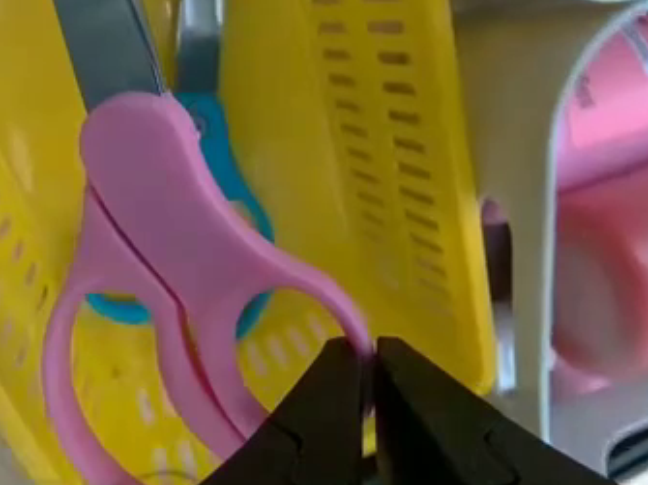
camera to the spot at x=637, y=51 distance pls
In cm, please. 16.1 centimetres
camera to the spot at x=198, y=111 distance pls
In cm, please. 17.2 centimetres
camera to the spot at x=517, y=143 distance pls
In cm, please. 12.8 centimetres
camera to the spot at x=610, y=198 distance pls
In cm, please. 15.7 centimetres
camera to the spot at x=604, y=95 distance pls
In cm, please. 15.7 centimetres
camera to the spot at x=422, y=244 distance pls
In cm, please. 16.5 centimetres
